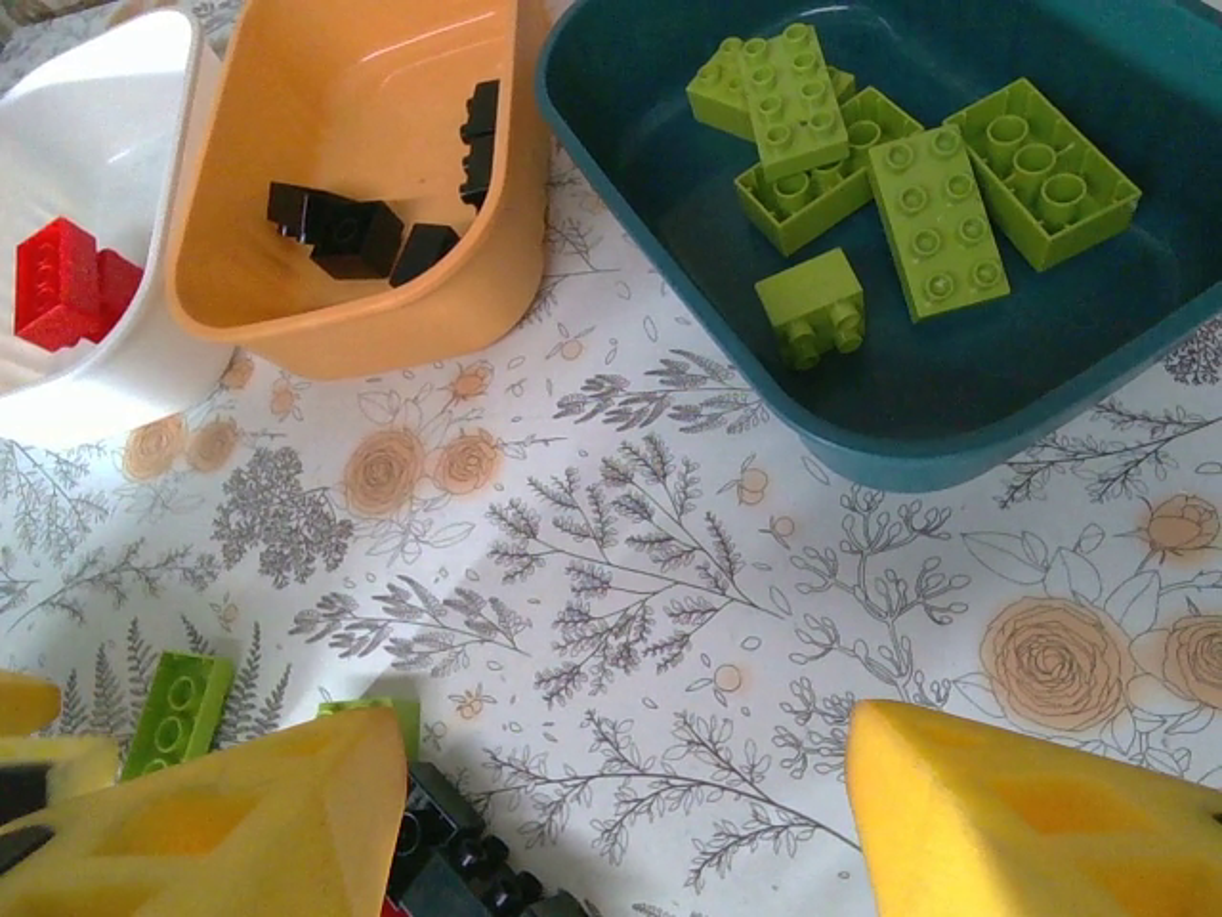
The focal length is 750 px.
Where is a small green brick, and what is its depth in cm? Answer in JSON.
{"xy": [930, 209], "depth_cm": 25.6}
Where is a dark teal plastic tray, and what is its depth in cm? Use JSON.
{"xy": [940, 400], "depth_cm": 25.5}
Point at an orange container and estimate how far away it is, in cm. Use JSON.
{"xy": [340, 100], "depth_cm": 42.3}
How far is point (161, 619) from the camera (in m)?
0.34
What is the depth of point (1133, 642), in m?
0.21
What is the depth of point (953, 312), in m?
0.26
